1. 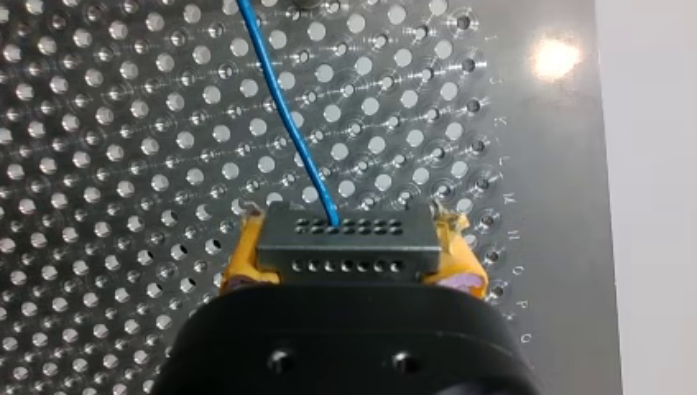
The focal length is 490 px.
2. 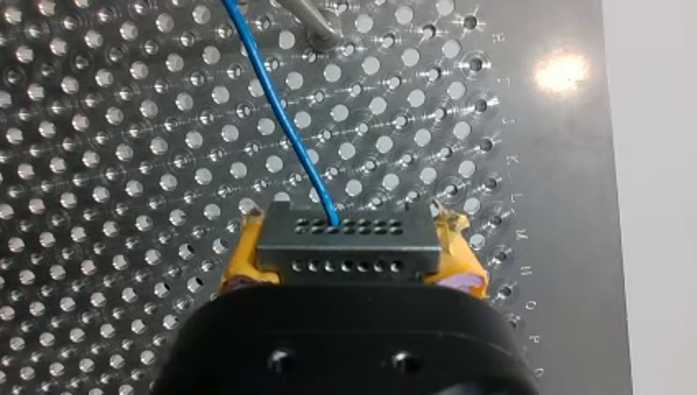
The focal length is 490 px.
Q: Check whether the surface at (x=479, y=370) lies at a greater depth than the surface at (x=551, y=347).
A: No
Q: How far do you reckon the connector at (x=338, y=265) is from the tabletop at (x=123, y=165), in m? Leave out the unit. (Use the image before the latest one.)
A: 0.214
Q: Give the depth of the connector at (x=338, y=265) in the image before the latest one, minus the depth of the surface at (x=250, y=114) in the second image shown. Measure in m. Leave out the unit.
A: -0.168
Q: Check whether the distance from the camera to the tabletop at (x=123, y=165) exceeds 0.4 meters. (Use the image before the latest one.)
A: No
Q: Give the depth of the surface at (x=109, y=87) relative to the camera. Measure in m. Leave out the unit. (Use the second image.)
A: 0.272
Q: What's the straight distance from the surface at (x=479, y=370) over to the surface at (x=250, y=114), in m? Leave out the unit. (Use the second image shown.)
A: 0.235
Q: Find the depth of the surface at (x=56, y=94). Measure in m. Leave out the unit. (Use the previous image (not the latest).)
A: 0.269
